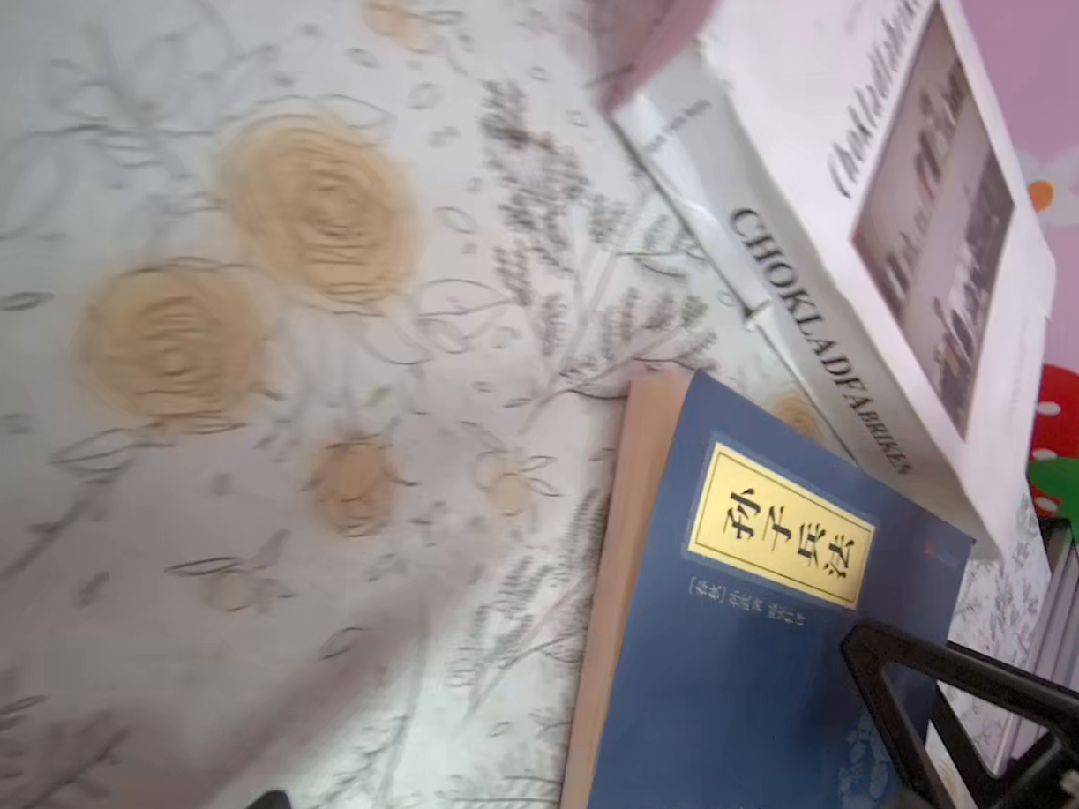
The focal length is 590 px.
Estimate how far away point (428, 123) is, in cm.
14.5
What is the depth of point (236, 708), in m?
0.112
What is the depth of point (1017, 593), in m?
0.391
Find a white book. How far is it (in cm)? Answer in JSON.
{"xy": [801, 99], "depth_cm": 18.3}
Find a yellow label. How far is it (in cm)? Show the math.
Location: (766, 526)
Opposite edges: (764, 579), (800, 486)
Apparent span = √((800 - 764)² + (579 - 486)²) = 100 px
Actual span ≈ 3.1 cm
Distance = focal length × actual span / apparent span = 590 × 3.1 / 100 = 18.3 cm
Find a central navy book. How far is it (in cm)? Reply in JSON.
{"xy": [730, 768], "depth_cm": 18.1}
